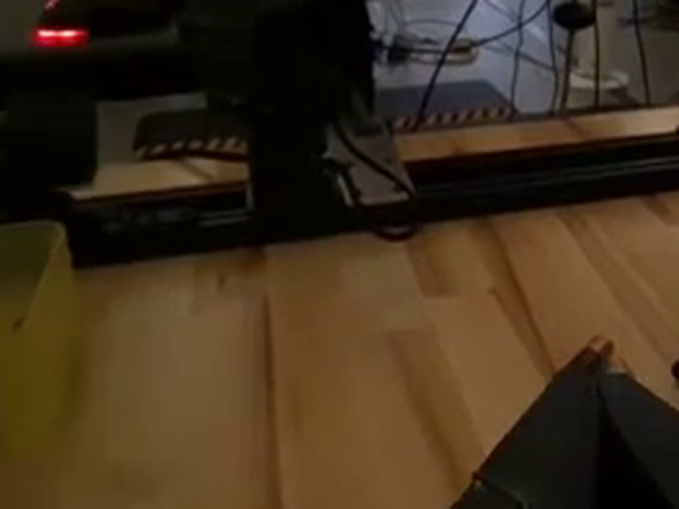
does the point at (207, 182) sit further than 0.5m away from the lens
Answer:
yes
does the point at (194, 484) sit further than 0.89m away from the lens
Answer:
no
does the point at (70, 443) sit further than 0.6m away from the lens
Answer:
no
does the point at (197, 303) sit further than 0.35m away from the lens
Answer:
yes
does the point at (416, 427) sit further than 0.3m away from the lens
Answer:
yes
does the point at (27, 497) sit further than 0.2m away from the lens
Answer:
yes
